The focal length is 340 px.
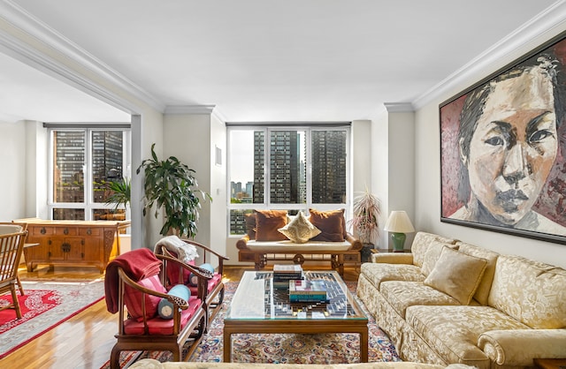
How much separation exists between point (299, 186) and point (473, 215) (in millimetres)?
3373

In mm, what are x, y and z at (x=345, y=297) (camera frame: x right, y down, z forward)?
(540, 983, 2953)

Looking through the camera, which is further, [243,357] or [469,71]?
[469,71]

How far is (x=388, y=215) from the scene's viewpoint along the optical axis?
5.00m

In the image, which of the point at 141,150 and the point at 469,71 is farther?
the point at 141,150

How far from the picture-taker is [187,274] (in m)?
3.39

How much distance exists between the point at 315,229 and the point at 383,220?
1084 mm

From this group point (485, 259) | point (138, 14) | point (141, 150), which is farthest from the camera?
point (141, 150)

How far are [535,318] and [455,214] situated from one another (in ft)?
5.55

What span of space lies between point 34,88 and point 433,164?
203 inches

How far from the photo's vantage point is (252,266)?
600cm

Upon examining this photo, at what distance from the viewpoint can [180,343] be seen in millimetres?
2350

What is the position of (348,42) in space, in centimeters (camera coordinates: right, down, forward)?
(55, -121, 290)

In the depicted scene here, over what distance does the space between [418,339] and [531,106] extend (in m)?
1.96

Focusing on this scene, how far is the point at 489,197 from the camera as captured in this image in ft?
10.3

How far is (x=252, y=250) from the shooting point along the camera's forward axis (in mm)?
5234

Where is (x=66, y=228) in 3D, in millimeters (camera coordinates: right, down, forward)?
(-3468, 702, 5473)

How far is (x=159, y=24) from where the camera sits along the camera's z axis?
2.56m

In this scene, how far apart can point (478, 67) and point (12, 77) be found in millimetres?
5003

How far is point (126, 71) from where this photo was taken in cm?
360

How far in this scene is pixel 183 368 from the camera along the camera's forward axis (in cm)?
122

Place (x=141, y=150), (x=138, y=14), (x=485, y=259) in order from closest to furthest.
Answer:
(x=138, y=14)
(x=485, y=259)
(x=141, y=150)

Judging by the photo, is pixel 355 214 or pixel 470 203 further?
pixel 355 214
